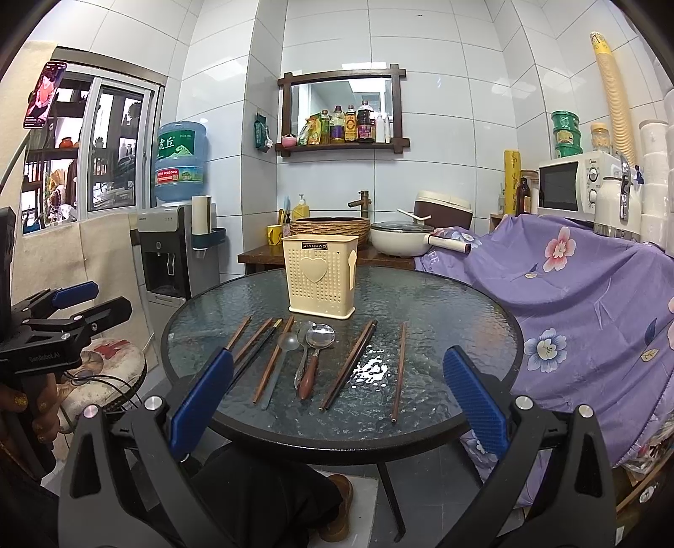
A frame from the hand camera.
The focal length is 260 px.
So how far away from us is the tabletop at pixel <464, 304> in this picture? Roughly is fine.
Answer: 574 mm.
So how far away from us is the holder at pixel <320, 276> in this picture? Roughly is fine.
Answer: 504 mm.
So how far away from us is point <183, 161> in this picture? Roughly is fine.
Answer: 960 mm.
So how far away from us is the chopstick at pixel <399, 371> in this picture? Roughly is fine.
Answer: 330 mm.
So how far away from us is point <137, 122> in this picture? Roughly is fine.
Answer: 888 mm.
